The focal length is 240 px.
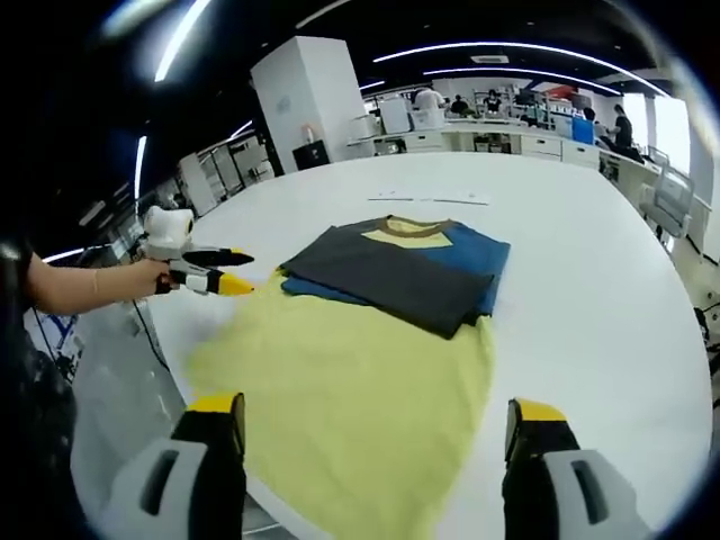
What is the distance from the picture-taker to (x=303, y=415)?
188 millimetres

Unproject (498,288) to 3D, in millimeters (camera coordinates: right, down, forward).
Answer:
(149, 1, 251)

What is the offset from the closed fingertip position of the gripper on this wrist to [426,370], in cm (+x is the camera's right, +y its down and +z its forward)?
(3.8, 1.8, 7.1)

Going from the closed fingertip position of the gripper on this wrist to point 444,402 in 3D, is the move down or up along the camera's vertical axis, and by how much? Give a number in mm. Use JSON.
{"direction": "down", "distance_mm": 37}

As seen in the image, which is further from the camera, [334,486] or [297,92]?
[297,92]

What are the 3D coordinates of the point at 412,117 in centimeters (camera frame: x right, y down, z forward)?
(41.0, -172.3, 192.4)

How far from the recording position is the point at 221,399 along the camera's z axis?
0.086 m

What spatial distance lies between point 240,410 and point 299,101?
10.455ft

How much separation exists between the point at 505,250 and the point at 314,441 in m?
0.319

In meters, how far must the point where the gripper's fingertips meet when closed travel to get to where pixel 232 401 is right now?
0.086

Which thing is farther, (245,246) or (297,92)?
(297,92)

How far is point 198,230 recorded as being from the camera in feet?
3.416

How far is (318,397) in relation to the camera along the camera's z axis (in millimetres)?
201

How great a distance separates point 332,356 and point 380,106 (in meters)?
2.573

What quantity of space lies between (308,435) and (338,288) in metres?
0.189

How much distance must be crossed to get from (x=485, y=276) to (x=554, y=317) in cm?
9.5

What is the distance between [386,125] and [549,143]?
1.645 meters

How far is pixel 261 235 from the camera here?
0.582 m

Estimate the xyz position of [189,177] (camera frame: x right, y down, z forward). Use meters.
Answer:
(-4.229, -2.582, 3.858)

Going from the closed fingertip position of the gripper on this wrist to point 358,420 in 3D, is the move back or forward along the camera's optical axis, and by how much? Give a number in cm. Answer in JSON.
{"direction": "forward", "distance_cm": 4.9}

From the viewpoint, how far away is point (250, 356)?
0.848 ft

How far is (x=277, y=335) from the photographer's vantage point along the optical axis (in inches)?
10.84

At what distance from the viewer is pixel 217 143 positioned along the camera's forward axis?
4.054 metres

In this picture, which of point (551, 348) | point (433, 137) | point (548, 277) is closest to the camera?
point (551, 348)

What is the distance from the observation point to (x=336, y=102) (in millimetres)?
2305

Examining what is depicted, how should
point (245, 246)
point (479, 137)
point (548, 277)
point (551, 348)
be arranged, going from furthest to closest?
point (479, 137) > point (245, 246) > point (548, 277) > point (551, 348)

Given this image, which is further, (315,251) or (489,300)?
(315,251)
